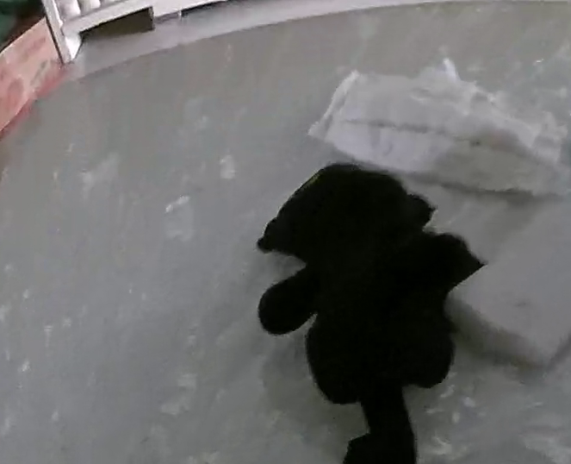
Prompt: Tell me the distance from the viewpoint to the point at (220, 372). Roughly is fine.
Response: 10 inches

Prompt: Find the depth of the black plush toy at (371, 297). Roughly is fine.
Response: 9 inches

Prompt: Which sits in front relative to the camera, the point at (444, 129) or the point at (552, 289)?
Response: the point at (552, 289)

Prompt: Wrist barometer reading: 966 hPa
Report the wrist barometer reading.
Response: 966 hPa

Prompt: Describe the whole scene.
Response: A black, soft-looking toy lies on a grey surface covered with pale smudges. A crumpled white item and a pale, flat-sided item are on the right. Part of a white slatted structure and something reddish show at the top left.

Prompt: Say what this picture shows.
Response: A black plush toy lies on a grey, marked surface beside some white and pale grey items.

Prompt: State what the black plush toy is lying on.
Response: It is lying on a grey surface with pale marks.

